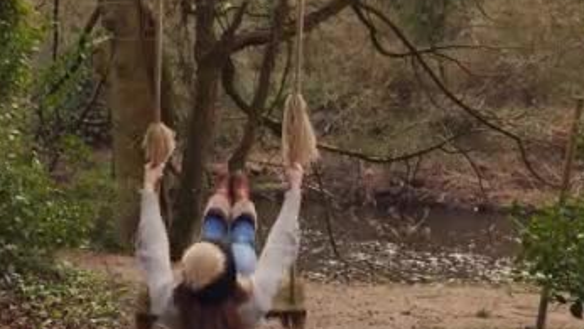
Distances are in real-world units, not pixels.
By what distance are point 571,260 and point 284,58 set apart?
746 cm

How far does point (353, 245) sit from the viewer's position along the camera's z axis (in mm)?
13754

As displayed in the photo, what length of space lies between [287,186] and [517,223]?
1.91m

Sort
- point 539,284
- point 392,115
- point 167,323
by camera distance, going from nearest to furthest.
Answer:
point 167,323
point 539,284
point 392,115

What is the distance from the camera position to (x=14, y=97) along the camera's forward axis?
6290 millimetres

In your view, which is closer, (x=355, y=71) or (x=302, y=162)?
(x=302, y=162)

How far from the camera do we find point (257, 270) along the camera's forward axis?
3645mm

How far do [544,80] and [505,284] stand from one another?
21.7 ft

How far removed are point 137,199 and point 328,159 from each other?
30.1 ft

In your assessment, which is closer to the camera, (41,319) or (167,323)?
(167,323)

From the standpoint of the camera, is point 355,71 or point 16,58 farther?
point 355,71

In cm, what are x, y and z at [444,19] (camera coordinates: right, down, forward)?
(147, -140, 925)

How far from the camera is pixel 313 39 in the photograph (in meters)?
11.2

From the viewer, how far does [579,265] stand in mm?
4975

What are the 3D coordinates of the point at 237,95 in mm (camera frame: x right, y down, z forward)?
(-537, -676, 9216)

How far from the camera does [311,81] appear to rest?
13533 millimetres

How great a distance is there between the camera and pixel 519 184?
18444 millimetres

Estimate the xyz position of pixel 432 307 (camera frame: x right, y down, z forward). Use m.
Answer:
(1.14, 1.17, 7.74)

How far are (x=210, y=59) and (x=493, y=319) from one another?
3292 millimetres

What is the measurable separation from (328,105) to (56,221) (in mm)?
8175

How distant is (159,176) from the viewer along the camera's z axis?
3913 millimetres

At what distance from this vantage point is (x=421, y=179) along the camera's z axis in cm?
1897

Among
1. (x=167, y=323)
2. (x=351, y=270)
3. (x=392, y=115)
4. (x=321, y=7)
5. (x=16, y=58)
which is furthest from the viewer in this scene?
(x=392, y=115)
